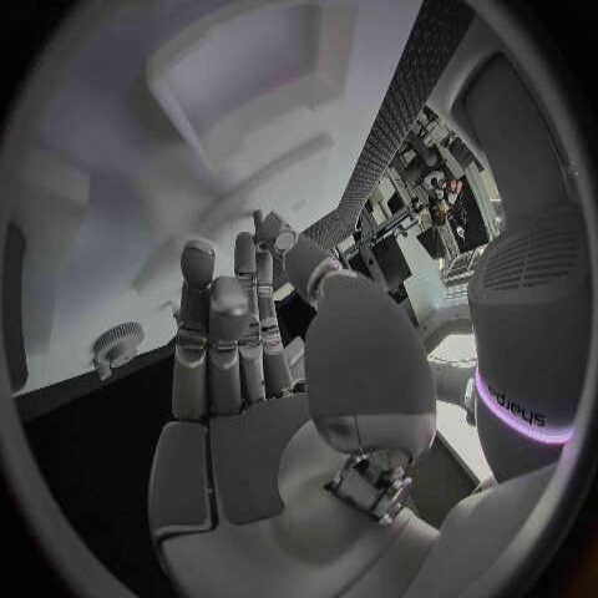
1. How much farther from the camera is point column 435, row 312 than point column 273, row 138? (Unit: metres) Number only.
2.782
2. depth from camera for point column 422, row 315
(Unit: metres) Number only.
3.023
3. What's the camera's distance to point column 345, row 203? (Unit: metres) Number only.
0.280
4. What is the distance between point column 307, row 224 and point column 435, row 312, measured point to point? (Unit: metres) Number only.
4.002
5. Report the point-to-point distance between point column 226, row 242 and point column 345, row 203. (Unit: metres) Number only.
0.230
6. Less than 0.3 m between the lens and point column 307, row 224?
Yes.
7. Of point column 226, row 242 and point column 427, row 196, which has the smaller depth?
point column 226, row 242
